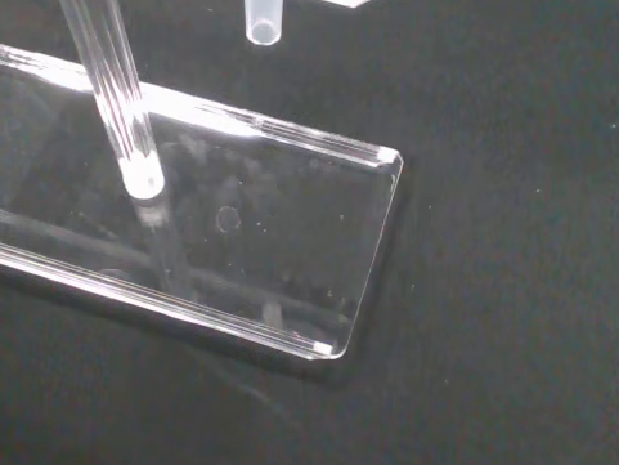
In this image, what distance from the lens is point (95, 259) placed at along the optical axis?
313 millimetres

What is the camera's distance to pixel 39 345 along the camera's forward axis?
0.973 ft

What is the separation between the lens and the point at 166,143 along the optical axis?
13.32 inches

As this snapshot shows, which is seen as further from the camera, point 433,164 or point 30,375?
point 433,164

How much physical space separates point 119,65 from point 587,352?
0.200 meters

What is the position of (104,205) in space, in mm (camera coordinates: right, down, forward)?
(-85, -11, 324)

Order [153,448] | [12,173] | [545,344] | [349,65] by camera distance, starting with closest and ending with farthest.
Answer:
[153,448]
[545,344]
[12,173]
[349,65]

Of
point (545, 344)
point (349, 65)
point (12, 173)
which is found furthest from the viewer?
point (349, 65)

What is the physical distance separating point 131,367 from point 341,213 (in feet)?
0.342

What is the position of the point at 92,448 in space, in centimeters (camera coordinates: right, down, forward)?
(-7.7, 7.7, 28.0)

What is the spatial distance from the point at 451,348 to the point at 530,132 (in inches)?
4.27

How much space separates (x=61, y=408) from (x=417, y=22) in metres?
0.235

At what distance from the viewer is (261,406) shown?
0.949ft

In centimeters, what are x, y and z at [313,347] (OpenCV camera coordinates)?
(0.1, 4.4, 29.9)

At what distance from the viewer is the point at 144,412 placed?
28.7 centimetres

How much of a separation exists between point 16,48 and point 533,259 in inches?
9.80

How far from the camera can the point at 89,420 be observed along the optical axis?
285 mm

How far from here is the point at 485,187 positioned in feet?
1.098

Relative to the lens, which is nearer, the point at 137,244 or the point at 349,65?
the point at 137,244

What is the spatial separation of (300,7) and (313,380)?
0.185 m

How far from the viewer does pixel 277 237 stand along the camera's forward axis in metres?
0.320

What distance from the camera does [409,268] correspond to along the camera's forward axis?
316 millimetres

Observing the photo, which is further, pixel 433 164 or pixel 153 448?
pixel 433 164
